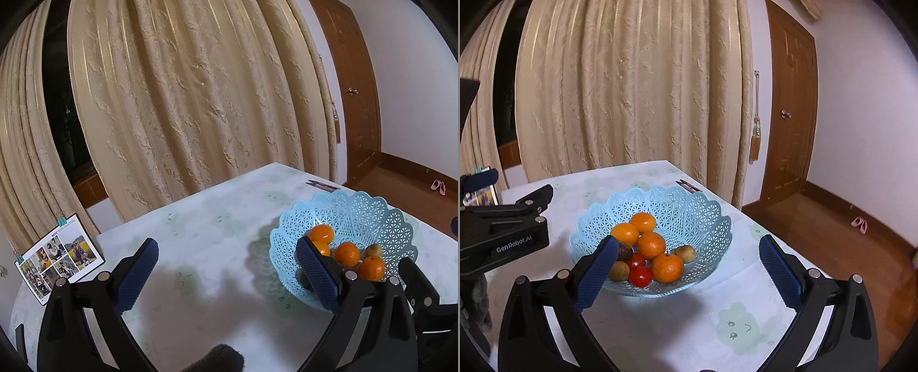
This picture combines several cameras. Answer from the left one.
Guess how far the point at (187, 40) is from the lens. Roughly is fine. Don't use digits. nineteen inches
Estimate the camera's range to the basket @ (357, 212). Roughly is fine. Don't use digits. nine inches
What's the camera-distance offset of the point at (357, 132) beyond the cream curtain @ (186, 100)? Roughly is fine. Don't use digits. twenty-four inches
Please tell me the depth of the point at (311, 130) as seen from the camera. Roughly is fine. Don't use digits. thirty-two inches
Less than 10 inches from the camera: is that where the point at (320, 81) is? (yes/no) no
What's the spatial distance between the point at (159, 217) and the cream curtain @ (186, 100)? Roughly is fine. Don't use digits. nineteen inches
